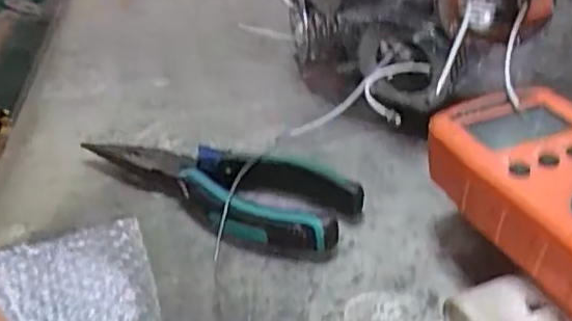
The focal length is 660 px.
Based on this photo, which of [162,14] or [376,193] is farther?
[162,14]

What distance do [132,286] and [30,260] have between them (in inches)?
2.10

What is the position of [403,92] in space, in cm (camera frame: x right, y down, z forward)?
(6.8, -3.9, 38.2)

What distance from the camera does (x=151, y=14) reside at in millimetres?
551

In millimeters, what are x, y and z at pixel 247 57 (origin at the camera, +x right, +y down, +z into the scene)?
(-27, -72, 472)

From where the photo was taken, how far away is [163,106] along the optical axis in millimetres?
426

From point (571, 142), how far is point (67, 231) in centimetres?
22.9

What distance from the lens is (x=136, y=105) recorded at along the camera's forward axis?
0.434 m

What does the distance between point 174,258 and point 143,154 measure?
0.223 ft

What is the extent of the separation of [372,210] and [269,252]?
5.7 cm

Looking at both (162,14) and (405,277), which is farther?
(162,14)

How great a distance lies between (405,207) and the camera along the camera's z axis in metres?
0.333

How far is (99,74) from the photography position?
1.548 feet

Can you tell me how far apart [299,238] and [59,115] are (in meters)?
0.196

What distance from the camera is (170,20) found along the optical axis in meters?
0.533

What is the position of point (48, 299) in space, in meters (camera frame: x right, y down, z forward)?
(-0.095, 0.056, 0.276)

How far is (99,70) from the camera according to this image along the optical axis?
476 millimetres

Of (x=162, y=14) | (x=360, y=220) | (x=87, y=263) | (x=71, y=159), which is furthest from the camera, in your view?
(x=162, y=14)

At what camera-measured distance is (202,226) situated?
0.334 meters

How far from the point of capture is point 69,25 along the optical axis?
21.28 inches

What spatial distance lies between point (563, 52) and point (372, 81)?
0.156 meters

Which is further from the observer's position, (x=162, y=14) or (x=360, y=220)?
(x=162, y=14)

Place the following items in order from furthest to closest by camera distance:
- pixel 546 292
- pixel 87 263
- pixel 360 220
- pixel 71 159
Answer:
1. pixel 71 159
2. pixel 360 220
3. pixel 87 263
4. pixel 546 292
